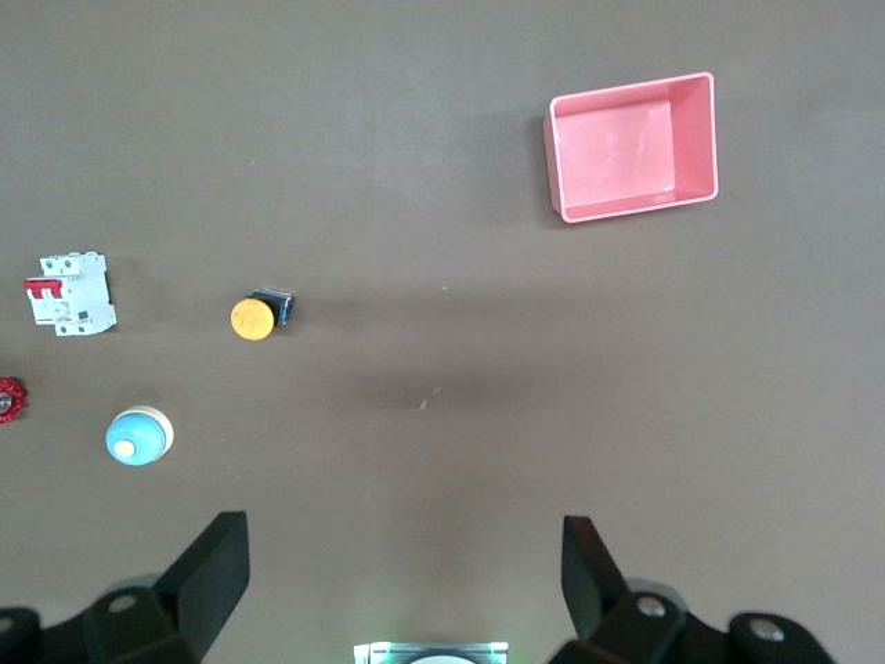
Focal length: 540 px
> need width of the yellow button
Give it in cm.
4.0
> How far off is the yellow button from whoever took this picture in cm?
49.7
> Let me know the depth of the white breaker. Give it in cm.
49.8
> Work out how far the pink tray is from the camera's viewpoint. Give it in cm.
53.8
